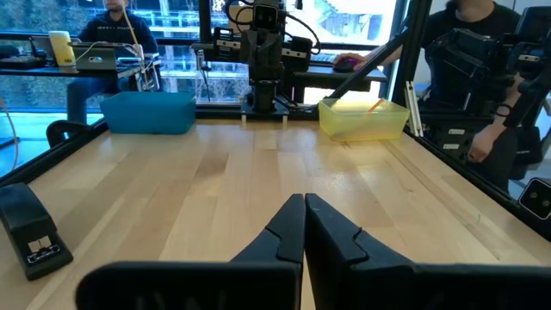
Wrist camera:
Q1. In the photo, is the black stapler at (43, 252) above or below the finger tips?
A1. The black stapler at (43, 252) appears below the finger tips in the photo.

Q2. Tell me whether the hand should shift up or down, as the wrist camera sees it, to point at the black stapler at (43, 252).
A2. Should be down.

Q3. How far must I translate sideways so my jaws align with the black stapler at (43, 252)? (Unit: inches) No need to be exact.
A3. 10 inches left, approximately.

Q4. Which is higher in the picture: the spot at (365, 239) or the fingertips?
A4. The fingertips are higher in the picture.

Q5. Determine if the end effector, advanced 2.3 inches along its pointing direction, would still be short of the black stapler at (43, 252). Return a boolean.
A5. True

